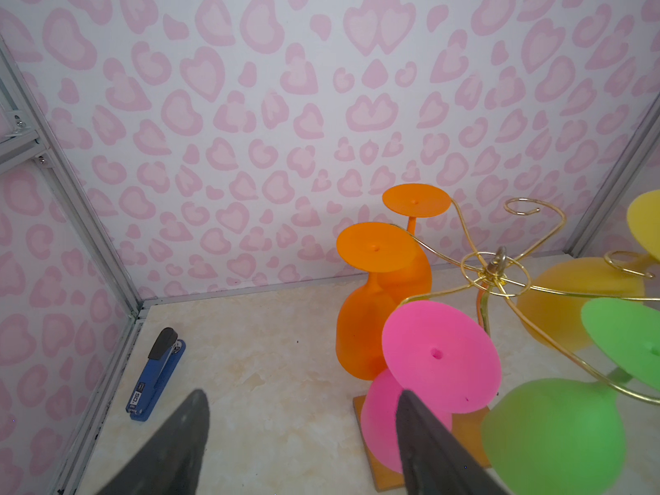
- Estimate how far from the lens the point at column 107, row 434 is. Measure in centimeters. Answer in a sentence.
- The depth of the point at column 107, row 434 is 43.3 centimeters.
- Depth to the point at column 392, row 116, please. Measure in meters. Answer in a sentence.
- Relative to the camera, the point at column 392, row 116 sits at a depth of 0.561 meters.
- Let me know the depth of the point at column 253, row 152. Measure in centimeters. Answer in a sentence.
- The distance between the lens and the point at column 253, row 152 is 53.9 centimeters.
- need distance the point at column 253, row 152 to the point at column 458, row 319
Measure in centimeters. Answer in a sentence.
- distance from the point at column 253, row 152 to the point at column 458, row 319 is roughly 46.6 centimeters
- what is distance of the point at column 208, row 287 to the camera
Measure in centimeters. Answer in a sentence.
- The point at column 208, row 287 appears at a camera distance of 69.8 centimeters.
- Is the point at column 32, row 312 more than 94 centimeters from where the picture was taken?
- no
